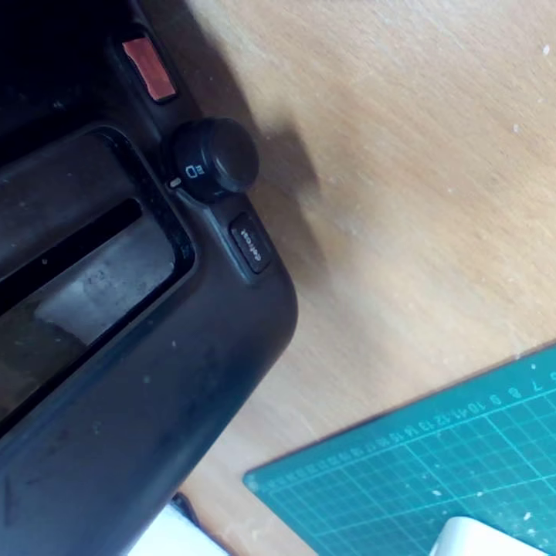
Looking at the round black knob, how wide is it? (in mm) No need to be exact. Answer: 40
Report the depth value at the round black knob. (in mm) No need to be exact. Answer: 262
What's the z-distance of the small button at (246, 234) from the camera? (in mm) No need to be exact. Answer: 304
